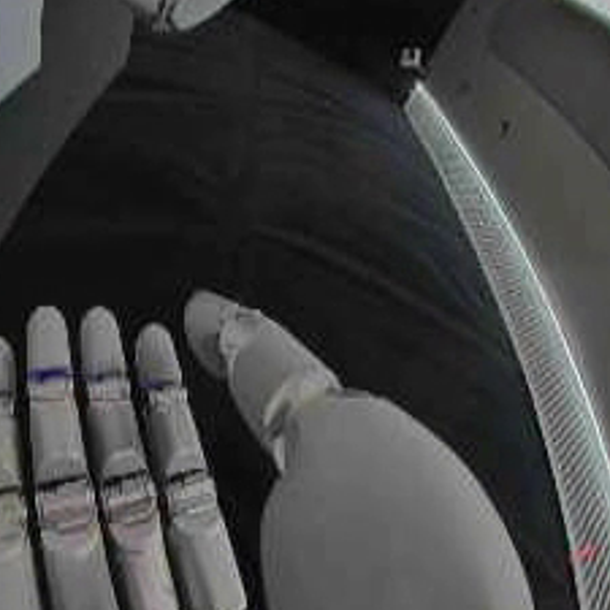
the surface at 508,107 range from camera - 234.2 centimeters
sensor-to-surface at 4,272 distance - 30.9 centimeters
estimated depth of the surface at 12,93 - 27.7 centimeters
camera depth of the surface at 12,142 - 30.6 centimeters
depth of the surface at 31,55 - 28.4 centimeters
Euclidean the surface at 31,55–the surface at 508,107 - 283.3 centimeters
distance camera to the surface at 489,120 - 249.9 centimeters
